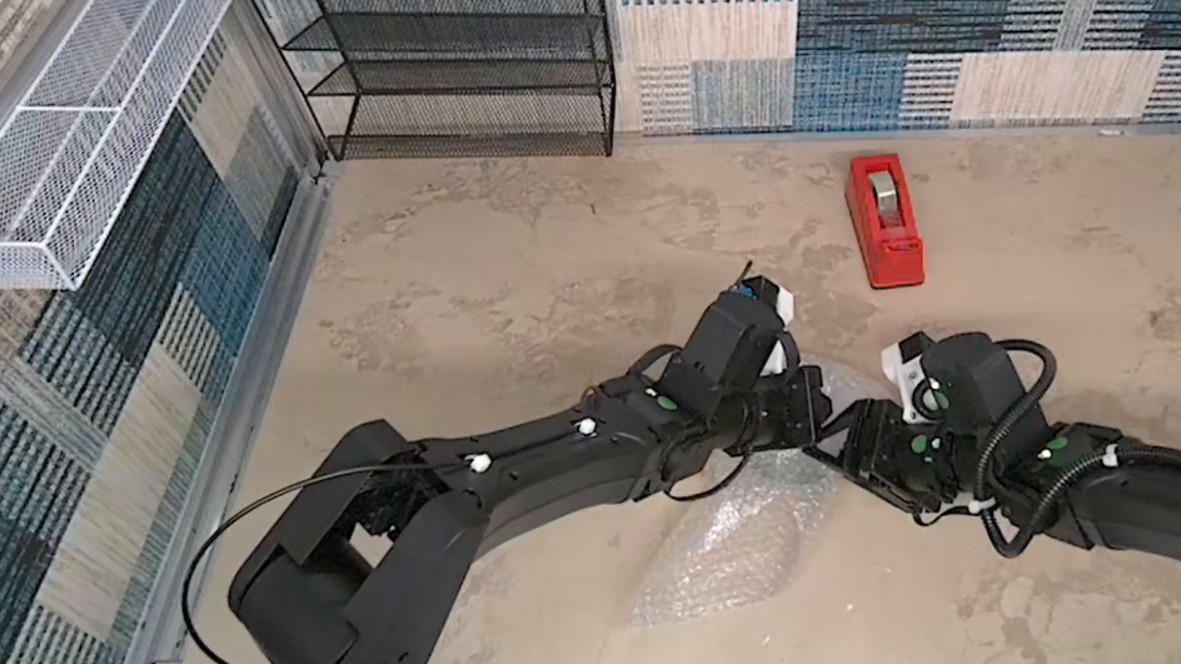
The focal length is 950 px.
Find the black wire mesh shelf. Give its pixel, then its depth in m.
(430, 16), 1.121 m
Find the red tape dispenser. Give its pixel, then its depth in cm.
(876, 189), 107.9 cm
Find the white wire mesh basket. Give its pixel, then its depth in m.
(43, 196), 0.722 m
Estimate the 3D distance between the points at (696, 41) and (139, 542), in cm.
78.4
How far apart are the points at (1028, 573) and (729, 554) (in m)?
0.28
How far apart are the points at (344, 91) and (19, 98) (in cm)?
45.7
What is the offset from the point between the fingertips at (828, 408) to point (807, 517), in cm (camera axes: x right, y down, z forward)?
-2.3, 9.0, -4.0
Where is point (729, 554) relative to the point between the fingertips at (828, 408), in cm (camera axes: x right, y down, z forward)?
-9.3, 13.6, -0.4
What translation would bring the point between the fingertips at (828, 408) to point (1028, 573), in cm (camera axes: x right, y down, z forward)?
18.4, 15.1, -1.2
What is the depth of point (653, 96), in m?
1.22
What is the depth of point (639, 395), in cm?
68.0
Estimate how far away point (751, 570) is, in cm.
87.8
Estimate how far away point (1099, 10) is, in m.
1.13
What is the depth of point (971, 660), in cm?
83.3
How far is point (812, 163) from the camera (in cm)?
120.6
